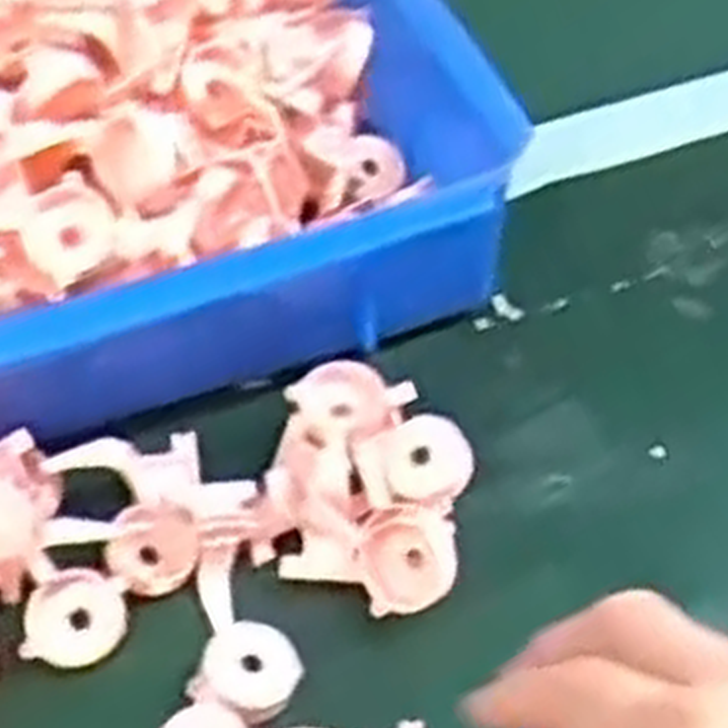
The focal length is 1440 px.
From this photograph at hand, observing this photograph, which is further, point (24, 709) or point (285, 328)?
point (285, 328)

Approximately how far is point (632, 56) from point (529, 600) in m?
1.577

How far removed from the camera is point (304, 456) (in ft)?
1.579

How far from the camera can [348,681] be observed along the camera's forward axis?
0.449 metres

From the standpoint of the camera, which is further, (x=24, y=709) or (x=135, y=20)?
(x=135, y=20)

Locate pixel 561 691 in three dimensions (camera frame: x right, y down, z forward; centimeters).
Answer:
(4.7, 7.8, 34.7)

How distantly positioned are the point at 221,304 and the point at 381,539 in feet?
0.320

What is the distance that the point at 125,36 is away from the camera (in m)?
0.506

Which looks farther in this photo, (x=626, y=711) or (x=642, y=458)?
(x=642, y=458)

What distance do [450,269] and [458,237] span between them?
0.047 ft

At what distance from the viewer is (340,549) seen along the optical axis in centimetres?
45.7

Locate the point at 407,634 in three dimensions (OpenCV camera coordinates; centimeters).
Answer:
(1.3, 8.4, 45.4)

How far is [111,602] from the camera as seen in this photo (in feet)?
1.478

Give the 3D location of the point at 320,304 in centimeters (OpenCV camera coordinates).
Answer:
(-1.5, -2.0, 49.4)

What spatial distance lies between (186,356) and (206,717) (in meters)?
0.132

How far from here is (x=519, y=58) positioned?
6.643 ft

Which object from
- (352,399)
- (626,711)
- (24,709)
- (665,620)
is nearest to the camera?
(626,711)

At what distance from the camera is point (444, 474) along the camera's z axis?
1.537 ft

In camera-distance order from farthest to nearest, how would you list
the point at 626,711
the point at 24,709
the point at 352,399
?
1. the point at 352,399
2. the point at 24,709
3. the point at 626,711

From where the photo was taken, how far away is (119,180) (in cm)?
46.9

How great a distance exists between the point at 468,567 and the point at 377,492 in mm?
38

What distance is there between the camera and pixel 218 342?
1.624 ft
